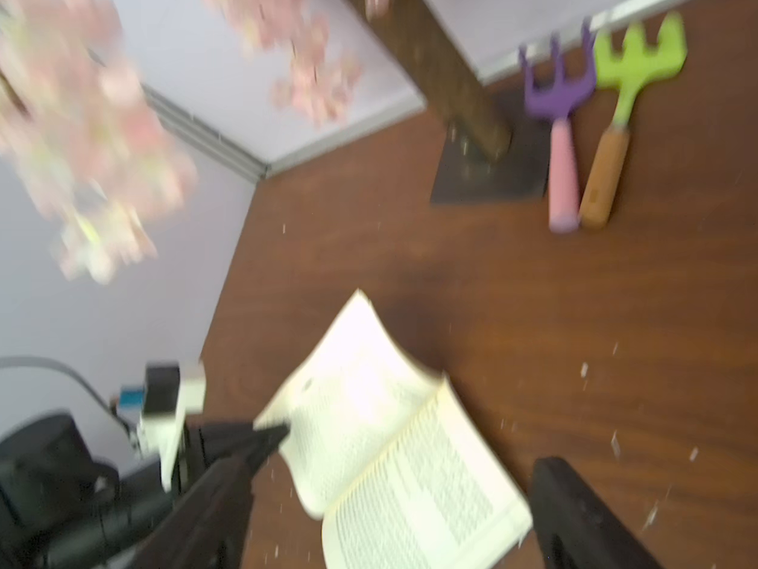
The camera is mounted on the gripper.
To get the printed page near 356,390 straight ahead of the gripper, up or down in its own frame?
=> down
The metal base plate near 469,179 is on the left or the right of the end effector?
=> right
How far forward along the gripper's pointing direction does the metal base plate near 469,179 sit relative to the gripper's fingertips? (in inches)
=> 15.6 inches
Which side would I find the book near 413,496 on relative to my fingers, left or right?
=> right
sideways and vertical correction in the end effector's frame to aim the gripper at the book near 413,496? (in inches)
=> right 1.5 inches, down 10.7 inches
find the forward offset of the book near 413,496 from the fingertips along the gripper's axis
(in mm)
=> 170 millimetres
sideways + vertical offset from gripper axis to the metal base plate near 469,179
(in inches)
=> right 4.5 inches, down 2.7 inches
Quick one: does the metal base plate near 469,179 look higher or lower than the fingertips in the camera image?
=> higher
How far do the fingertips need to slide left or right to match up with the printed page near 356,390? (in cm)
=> left 1.5 centimetres
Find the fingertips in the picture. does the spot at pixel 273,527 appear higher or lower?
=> lower
